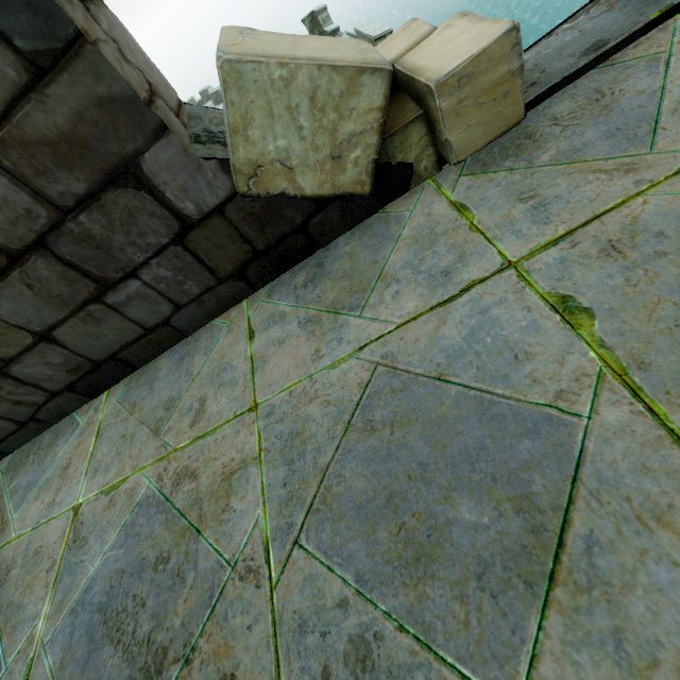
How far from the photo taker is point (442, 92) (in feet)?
4.42

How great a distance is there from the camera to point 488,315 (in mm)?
1203

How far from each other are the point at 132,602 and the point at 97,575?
12.0 inches

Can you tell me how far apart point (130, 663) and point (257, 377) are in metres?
1.11

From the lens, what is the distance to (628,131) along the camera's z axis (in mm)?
1303

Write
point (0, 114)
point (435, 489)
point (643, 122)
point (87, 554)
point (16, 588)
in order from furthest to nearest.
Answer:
point (16, 588), point (87, 554), point (643, 122), point (0, 114), point (435, 489)

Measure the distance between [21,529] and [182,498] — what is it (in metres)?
1.32

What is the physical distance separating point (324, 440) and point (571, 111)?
1.77 metres

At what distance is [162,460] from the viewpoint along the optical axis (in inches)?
65.7

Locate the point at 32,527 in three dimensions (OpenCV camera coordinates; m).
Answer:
(-1.74, 1.06, 1.92)

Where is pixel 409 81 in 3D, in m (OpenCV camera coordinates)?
(0.31, -1.16, 1.53)

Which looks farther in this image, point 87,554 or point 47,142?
point 87,554

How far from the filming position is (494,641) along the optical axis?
2.57 ft

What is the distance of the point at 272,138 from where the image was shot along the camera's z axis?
4.69 feet

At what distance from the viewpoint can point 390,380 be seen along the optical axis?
1.26 meters

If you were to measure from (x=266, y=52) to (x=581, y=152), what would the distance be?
4.23ft

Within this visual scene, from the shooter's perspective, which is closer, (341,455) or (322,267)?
(341,455)

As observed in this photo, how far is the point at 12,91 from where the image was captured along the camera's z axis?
1163 millimetres

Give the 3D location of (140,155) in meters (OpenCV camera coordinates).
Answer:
(-0.81, -0.75, 1.39)

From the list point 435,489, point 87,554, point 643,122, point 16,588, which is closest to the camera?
point 435,489

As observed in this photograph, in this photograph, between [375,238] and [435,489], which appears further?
[375,238]

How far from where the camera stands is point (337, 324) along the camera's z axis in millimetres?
1548

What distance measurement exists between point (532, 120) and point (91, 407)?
3.05 m
